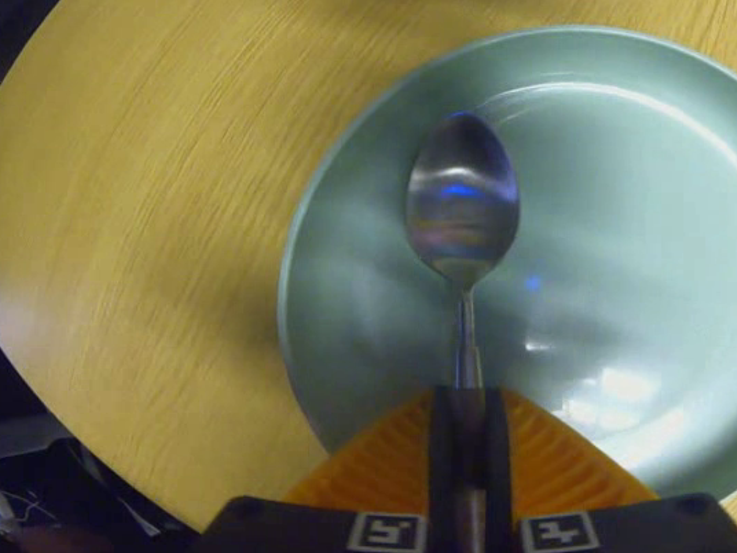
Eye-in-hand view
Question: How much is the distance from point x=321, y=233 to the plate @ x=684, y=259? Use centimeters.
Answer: 13.0 centimeters

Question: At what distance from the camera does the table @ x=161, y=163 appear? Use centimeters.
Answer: 20.4 centimeters

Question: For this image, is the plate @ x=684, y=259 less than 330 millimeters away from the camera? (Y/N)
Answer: Y

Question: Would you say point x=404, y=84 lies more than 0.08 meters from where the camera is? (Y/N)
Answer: Y

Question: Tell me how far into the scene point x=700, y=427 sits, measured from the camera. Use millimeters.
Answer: 128 millimeters

